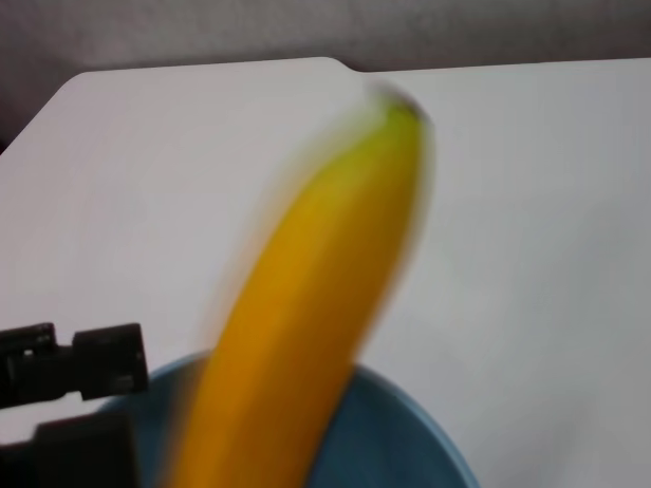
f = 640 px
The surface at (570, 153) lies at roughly 35.6 cm from the camera.
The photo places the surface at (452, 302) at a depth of 32.1 cm.
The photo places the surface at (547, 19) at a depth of 44.0 cm.
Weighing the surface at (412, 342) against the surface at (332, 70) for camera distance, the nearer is the surface at (412, 342).
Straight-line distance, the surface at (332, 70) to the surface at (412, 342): 25.4 cm.
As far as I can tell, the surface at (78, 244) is 45.6 cm from the camera.
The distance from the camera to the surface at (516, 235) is 33.4 cm.
